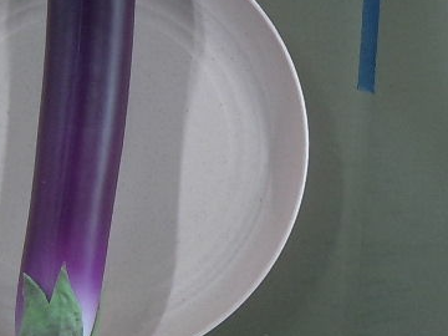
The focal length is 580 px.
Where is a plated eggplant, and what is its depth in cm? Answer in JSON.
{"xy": [77, 136], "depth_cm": 26.2}
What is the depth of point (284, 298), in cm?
32.2
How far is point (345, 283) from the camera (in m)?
0.327
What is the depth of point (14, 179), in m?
0.302
